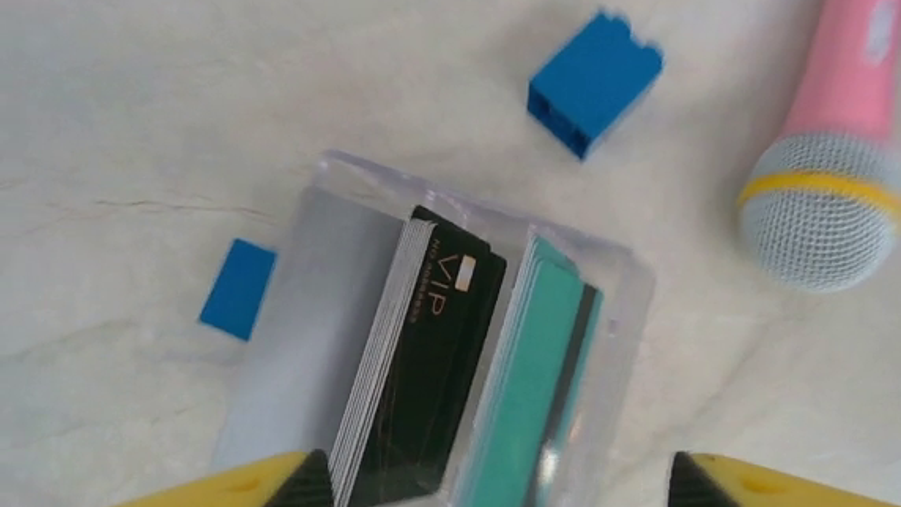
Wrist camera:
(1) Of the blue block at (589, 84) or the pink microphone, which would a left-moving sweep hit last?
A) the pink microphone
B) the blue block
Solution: B
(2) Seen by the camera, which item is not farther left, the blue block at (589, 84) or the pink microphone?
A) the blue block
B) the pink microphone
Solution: B
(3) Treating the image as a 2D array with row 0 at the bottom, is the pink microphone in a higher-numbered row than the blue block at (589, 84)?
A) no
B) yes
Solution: A
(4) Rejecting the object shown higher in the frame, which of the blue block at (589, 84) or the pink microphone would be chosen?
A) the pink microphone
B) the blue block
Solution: A
